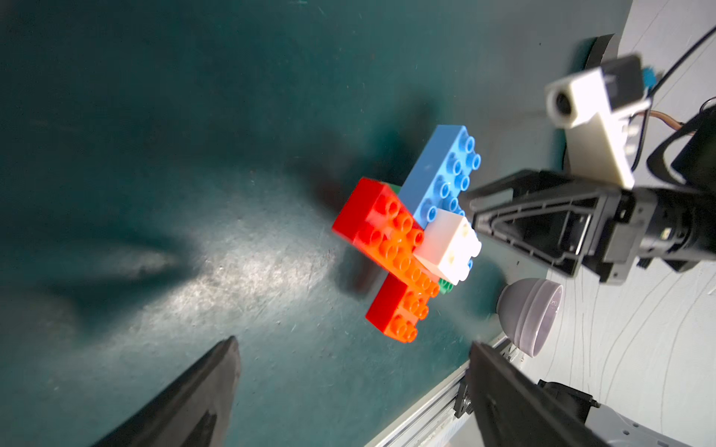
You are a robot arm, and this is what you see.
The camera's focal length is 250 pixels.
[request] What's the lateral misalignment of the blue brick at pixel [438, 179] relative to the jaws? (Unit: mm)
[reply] Around 49 mm to the right.
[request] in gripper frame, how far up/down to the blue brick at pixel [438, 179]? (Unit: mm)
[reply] Go 41 mm up.
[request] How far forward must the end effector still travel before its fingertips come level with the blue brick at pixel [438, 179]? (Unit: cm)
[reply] It's 7.8 cm.
